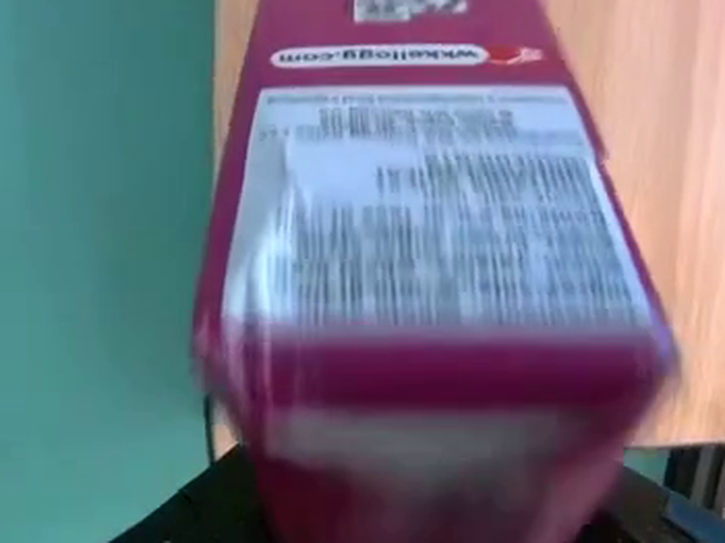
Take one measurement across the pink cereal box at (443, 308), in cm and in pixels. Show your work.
Real size ≈ 4.1 cm
Opposite edges: (206, 385), (636, 247)
Apparent size = sqrt((636 - 206)^2 + (385 - 247)^2) = 452 px
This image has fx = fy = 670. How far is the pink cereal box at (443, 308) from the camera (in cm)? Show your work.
Distance from the camera = focal length * real size / apparent size = 670 * 4.1 / 452 = 6.1 cm
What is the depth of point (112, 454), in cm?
23.8
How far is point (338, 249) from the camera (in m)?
0.061
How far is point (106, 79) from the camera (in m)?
0.207
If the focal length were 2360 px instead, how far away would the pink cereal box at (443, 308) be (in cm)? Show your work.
Distance from the camera = focal length * real size / apparent size = 2360 * 4.1 / 452 = 21.4 cm
